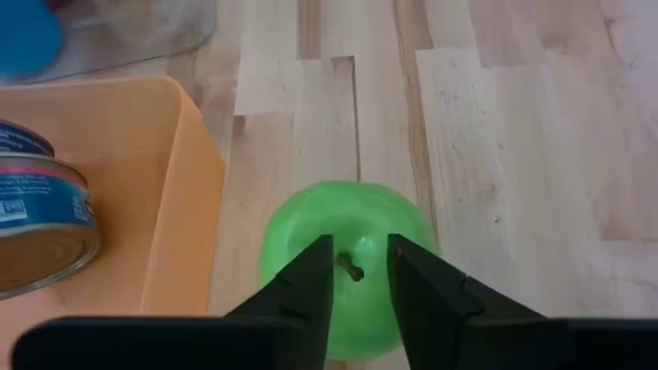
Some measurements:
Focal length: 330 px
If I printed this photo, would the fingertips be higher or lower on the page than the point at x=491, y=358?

higher

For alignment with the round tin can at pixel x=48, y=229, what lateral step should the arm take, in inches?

left by 6 inches

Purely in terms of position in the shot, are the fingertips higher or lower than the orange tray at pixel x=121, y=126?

lower

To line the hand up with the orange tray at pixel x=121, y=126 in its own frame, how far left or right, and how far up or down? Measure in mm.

left by 142 millimeters, up by 21 millimeters

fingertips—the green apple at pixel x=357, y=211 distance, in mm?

~22 millimeters

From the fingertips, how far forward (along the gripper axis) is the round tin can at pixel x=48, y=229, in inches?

~2 inches

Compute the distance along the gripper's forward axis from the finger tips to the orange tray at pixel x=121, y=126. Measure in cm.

~11 centimeters

